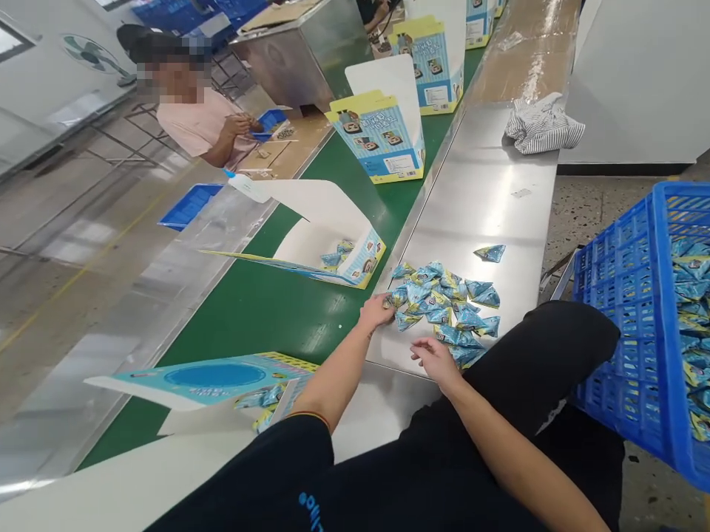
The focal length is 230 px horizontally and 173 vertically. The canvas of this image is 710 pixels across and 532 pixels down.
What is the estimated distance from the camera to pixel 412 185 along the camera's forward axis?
2.808ft

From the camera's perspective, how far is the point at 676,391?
0.774ft

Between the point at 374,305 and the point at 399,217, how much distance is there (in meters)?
0.46

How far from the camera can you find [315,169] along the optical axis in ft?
3.79

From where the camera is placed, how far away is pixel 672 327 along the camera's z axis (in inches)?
10.38

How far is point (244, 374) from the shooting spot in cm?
47.6

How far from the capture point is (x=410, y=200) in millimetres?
842

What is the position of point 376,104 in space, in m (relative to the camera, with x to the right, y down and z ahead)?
(0.059, -0.550, 0.602)

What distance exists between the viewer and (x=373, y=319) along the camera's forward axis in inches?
20.47

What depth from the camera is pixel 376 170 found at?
849 millimetres

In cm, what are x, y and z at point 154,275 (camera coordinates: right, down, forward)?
(-85.6, 6.0, 123.7)

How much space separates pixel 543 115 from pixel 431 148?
1.320ft

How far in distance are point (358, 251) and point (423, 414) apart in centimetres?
48.5

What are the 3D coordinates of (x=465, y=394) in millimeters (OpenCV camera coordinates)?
(168, 262, 325)

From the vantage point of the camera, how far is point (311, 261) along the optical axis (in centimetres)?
79.5

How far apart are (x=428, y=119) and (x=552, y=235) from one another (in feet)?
3.58
